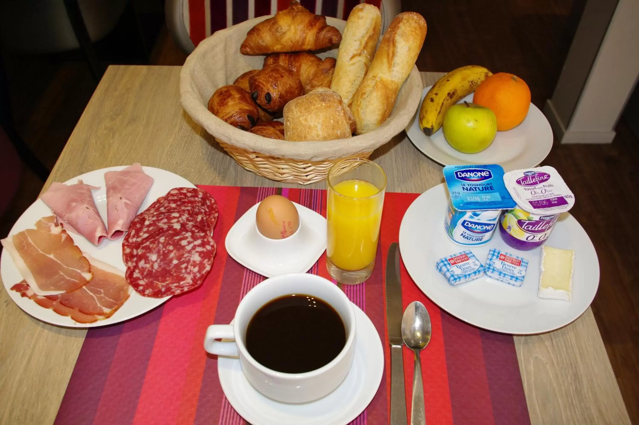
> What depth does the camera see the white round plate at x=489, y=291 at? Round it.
62 cm.
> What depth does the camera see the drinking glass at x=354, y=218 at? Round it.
59 cm.
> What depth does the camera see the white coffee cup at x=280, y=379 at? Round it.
49 cm.
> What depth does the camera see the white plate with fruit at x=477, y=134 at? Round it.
76 cm.
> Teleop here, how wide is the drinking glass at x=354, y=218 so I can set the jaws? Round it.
5 cm.
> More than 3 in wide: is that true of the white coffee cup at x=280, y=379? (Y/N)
Y.
